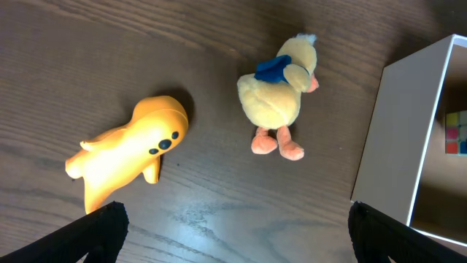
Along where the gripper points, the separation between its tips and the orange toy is 138 mm.
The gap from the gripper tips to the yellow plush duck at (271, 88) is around 182 mm.
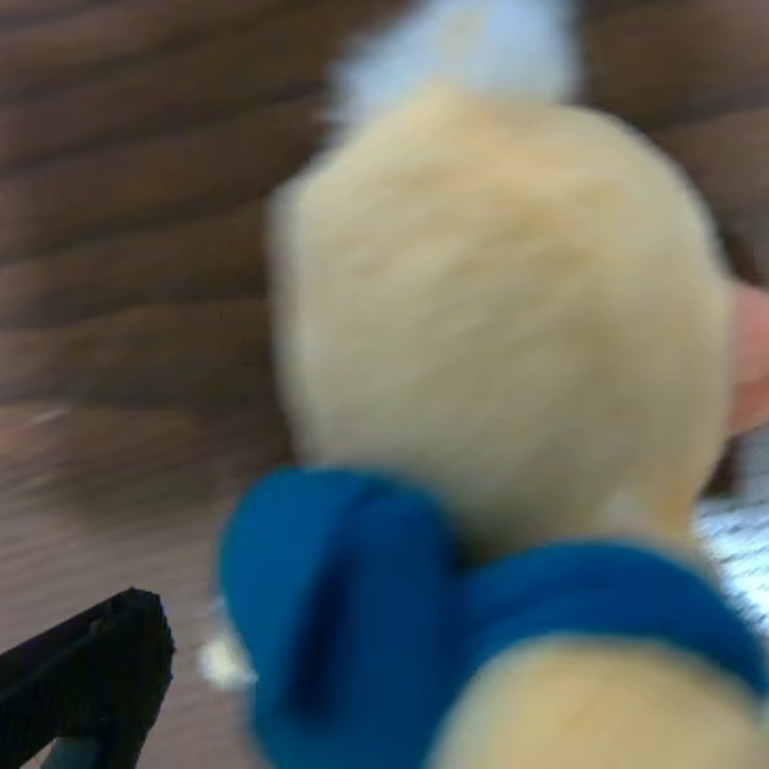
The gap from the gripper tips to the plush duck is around 45 mm.
